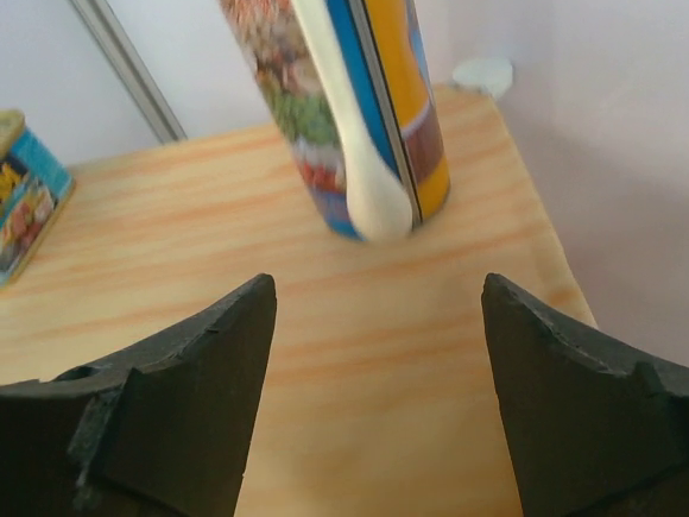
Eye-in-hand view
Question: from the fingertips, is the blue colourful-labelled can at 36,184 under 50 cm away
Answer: Yes.

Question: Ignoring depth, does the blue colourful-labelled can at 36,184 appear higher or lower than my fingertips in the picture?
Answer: Higher.

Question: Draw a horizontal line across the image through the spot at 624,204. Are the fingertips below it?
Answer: Yes.

